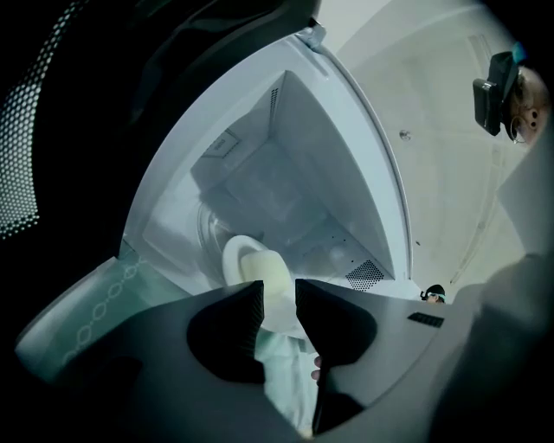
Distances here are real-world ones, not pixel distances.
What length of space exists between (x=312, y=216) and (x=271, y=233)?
131mm

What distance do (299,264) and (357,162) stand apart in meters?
0.29

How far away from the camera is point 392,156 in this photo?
7.5 cm

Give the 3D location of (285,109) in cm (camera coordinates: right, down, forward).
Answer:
(0.7, -11.1, 10.7)

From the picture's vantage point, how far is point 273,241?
0.35 m

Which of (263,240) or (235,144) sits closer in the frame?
(235,144)

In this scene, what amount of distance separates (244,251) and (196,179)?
0.431 ft

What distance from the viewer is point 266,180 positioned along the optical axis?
1.089ft

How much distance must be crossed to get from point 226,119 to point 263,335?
0.28m

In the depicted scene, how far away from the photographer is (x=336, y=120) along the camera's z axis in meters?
0.07

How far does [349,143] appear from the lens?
74mm

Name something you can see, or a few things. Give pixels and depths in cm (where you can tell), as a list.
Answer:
- dark mesh-windowed door (35, 148)
- pale yellow bun (270, 272): 16.3 cm
- white plate (235, 251): 18.0 cm

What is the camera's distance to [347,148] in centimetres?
7.7

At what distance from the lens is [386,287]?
0.16 meters

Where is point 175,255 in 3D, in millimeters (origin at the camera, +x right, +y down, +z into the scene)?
(-105, 36, 112)

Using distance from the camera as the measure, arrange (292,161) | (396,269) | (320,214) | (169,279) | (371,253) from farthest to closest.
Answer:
(320,214)
(292,161)
(371,253)
(396,269)
(169,279)

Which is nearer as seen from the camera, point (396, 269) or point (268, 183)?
point (396, 269)

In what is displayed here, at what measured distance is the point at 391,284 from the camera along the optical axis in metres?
0.16
